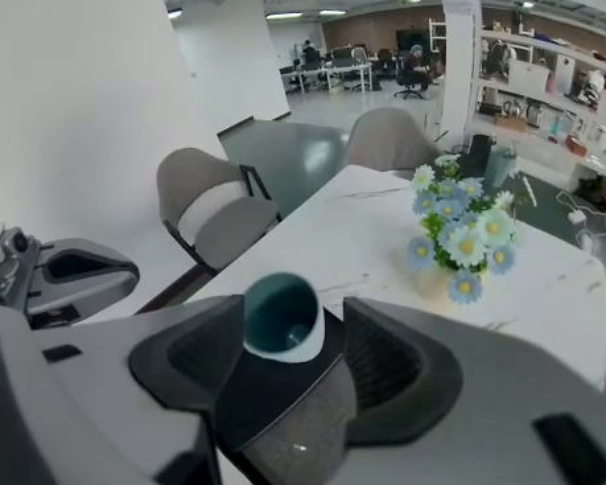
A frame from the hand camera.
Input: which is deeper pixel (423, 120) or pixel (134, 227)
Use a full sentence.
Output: Between pixel (423, 120) and pixel (134, 227), the object deeper in the scene is pixel (423, 120).
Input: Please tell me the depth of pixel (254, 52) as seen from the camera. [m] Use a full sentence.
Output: From the look of it, pixel (254, 52) is 2.60 meters from the camera.
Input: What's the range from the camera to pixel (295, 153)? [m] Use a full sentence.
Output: The photo places pixel (295, 153) at a depth of 2.29 meters.
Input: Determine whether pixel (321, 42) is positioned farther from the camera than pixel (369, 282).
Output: yes
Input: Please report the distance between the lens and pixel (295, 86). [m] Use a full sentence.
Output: Pixel (295, 86) lies at roughly 4.85 meters from the camera.
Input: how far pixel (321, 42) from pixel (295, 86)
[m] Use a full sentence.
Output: The straight-line distance between pixel (321, 42) and pixel (295, 86) is 1.68 meters.
